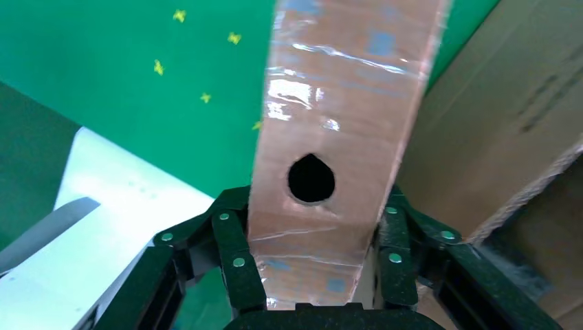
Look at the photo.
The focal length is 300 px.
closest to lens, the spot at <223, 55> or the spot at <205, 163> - the spot at <223, 55>
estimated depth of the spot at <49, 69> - 363 mm
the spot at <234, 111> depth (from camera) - 347 mm
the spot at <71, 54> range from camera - 351 mm
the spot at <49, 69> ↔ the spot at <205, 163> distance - 219 mm
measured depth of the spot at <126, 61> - 344 mm
